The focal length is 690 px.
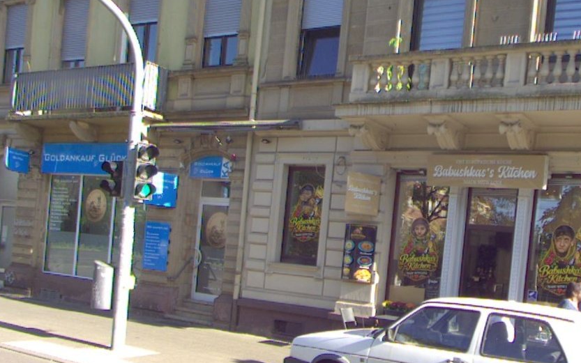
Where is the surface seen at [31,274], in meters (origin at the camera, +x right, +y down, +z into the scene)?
(-6.43, 2.30, 17.88)

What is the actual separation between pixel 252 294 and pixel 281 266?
0.89 meters

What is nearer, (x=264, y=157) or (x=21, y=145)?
(x=264, y=157)

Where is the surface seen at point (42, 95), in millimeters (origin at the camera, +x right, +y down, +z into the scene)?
(-5757, -1880, 17424)

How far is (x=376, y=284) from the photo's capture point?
12.0 meters

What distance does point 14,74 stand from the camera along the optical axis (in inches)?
800

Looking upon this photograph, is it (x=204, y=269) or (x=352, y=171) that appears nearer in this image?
(x=352, y=171)

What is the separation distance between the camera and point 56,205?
18557mm

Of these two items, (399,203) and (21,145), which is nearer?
(399,203)

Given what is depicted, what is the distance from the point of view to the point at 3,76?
20.0m

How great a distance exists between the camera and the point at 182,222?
1534cm

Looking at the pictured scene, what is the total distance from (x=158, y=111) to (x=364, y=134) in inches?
228

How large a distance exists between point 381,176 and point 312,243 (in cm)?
389

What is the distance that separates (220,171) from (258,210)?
1.56 meters

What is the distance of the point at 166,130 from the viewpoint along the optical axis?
619 inches

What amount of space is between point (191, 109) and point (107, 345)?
5875 mm

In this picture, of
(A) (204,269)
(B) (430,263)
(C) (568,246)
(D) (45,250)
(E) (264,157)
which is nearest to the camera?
(C) (568,246)

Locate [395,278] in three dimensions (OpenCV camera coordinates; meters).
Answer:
(1.90, 1.68, 12.33)

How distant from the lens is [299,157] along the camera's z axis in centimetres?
1350

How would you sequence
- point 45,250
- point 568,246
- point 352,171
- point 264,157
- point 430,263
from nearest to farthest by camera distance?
point 568,246 → point 430,263 → point 352,171 → point 264,157 → point 45,250

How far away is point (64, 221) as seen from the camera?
1958 cm

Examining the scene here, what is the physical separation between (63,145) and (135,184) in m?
7.87

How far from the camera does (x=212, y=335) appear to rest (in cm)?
1303
